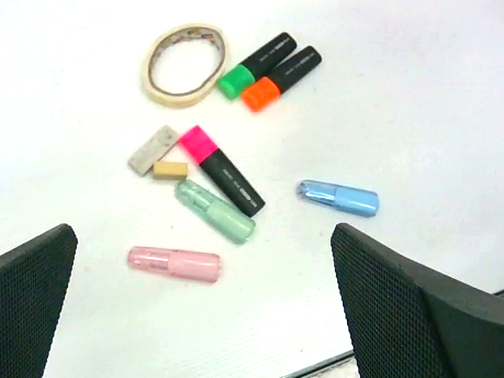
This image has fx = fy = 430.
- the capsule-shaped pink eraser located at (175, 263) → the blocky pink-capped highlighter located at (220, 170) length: 9.9 cm
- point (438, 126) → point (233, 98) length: 24.6 cm
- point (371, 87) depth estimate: 50.2 cm
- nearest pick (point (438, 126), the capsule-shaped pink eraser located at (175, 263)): The capsule-shaped pink eraser located at (175, 263)
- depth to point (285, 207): 43.9 cm
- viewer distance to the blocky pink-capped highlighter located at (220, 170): 41.6 cm
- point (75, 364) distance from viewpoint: 35.6 cm
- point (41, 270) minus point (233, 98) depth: -32.7 cm
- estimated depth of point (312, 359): 40.8 cm
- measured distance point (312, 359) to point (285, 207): 14.7 cm
